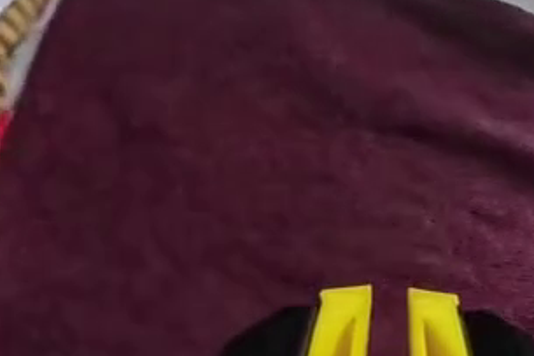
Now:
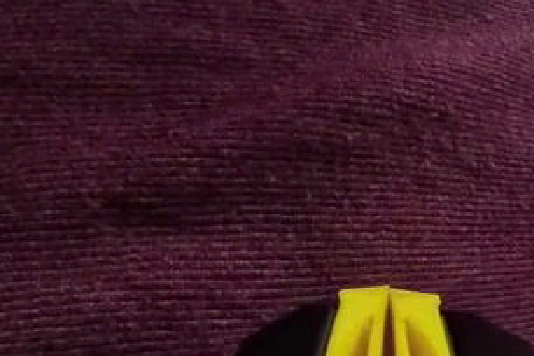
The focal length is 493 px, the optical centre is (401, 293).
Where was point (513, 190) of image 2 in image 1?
out of view
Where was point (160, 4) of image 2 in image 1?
[410, 237]
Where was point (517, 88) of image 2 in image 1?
out of view
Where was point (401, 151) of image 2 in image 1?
out of view
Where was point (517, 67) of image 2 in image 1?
out of view
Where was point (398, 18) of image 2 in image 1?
out of view
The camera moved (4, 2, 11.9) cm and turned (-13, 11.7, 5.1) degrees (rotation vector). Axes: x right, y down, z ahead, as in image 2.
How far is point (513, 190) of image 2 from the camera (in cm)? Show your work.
Same point in image 1: out of view, so can't triangulate
Depth by eye ≈ 24.6 cm
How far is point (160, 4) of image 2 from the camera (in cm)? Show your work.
Same point in image 1: (410, 237)
Lens distortion: too large to triangulate
Depth by eye ≈ 17.5 cm
